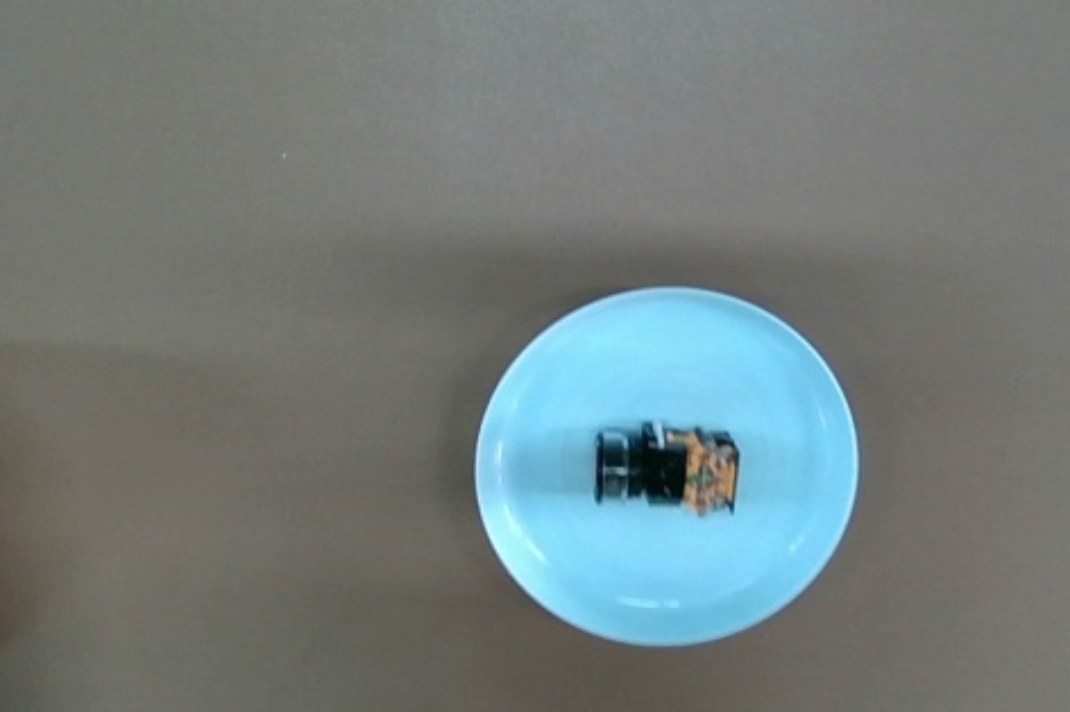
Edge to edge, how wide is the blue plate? 0.183 m
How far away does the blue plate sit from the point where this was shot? 0.420 m
